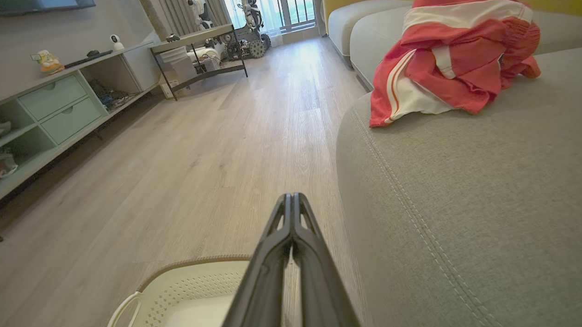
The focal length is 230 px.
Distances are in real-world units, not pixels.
Euclidean distance point [242, 171] to point [306, 96] = 2.6 feet
line length point [303, 121] to point [86, 92] = 4.8 feet
farther object (point [86, 92] | point [242, 171]) = point [86, 92]
